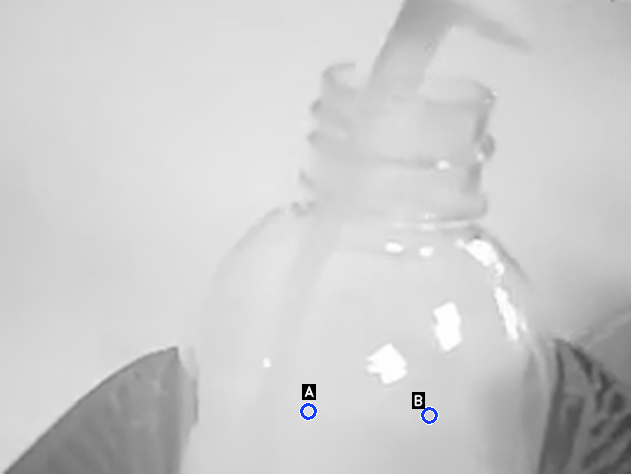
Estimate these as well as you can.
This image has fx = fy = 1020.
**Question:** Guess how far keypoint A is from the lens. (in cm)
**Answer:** 11.9

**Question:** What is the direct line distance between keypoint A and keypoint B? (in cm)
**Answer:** 1.4

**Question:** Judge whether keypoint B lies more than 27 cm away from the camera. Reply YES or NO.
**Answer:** NO

